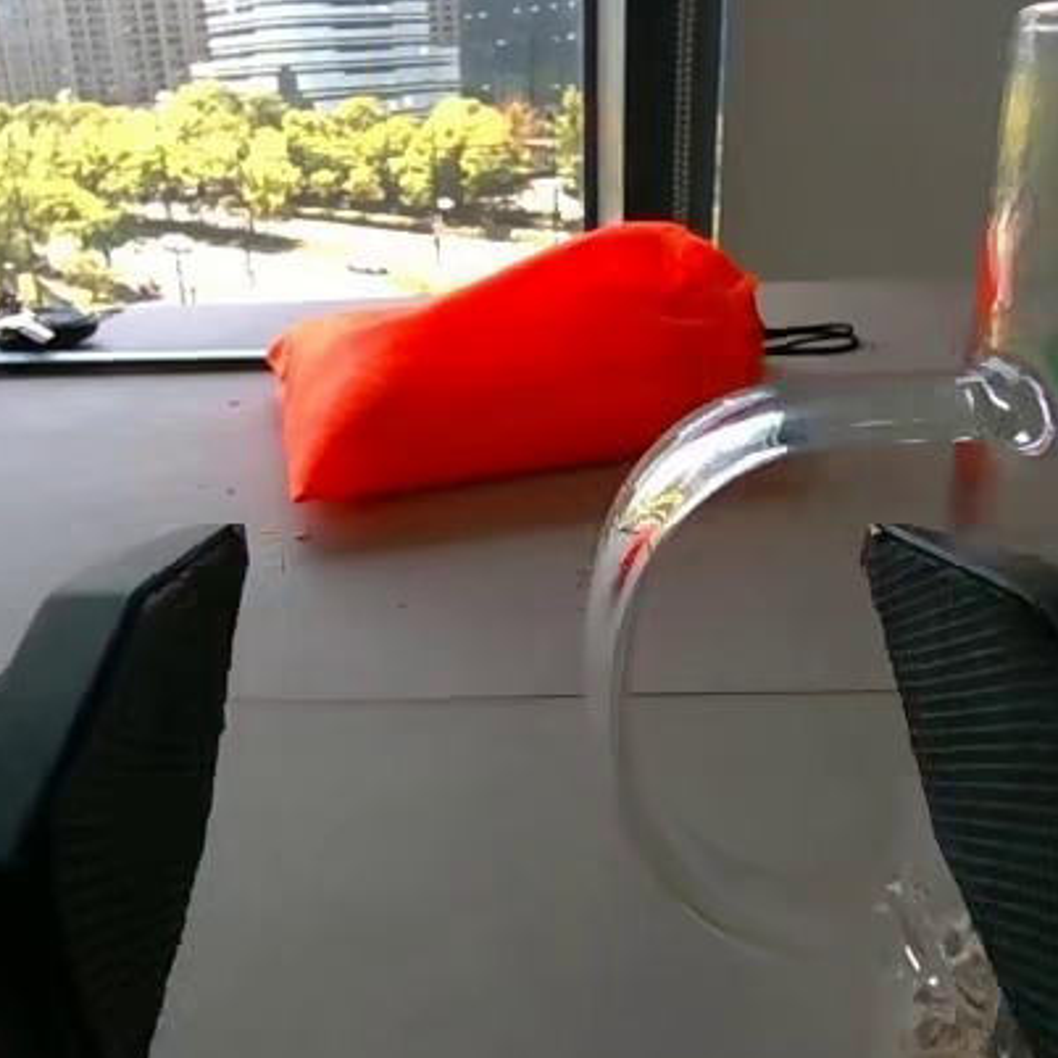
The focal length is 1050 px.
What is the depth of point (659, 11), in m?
0.691
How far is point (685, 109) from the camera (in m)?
0.696
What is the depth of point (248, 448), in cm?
37.4
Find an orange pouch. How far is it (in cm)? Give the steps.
Location: (564, 361)
Opposite edges: (283, 396), (758, 320)
Span in the image = sqrt((758 - 283)**2 + (396 - 320)**2) = 481 px
Actual span ~ 15.6 cm
Distance from the camera = focal length * actual span / span in the image = 1050 * 15.6 / 481 = 34.1 cm
